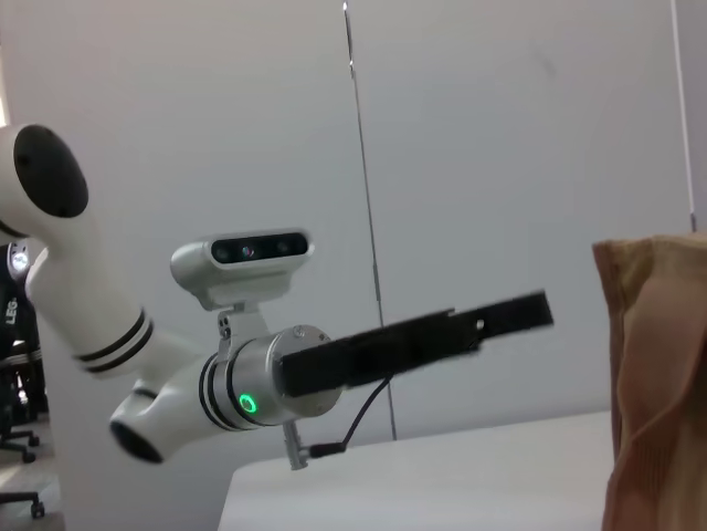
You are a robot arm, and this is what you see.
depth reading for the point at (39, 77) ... 77.3 centimeters.
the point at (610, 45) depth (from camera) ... 82.2 centimeters.
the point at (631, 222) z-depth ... 84.3 centimeters.
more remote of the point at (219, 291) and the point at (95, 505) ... The point at (95, 505).
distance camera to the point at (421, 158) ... 81.5 centimeters.
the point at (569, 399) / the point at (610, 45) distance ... 44.2 centimeters.
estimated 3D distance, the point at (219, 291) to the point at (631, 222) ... 60.8 centimeters.
